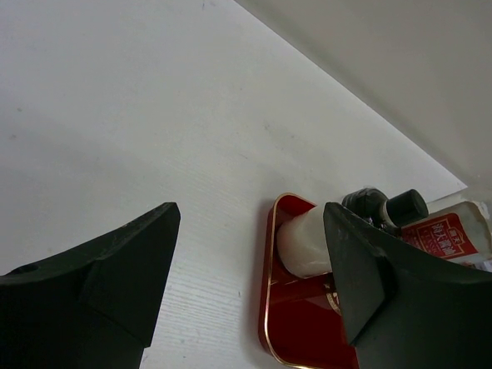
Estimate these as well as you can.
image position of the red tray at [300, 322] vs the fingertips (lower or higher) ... lower
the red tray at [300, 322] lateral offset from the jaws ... 4.5 cm to the right
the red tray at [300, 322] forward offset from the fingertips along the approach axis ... 0.6 cm
